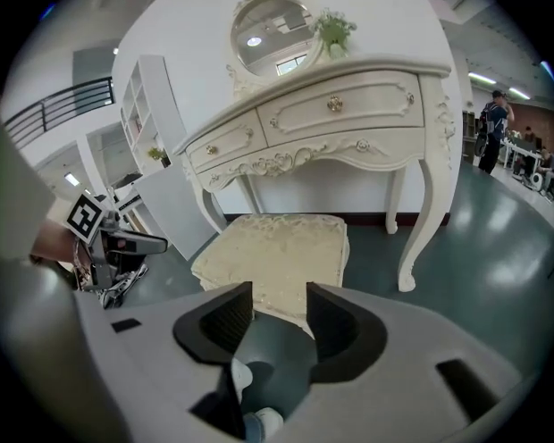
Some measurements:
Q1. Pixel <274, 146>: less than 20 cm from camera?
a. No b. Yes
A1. a.

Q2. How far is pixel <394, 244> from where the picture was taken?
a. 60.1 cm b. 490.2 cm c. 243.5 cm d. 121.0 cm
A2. a.

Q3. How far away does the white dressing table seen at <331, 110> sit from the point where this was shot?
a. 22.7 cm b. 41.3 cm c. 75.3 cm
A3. a.

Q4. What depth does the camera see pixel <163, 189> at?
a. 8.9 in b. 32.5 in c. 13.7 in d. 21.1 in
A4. b.

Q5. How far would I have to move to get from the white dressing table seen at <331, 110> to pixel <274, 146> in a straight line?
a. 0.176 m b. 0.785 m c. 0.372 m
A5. a.

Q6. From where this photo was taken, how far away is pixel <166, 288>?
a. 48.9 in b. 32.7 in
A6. b.

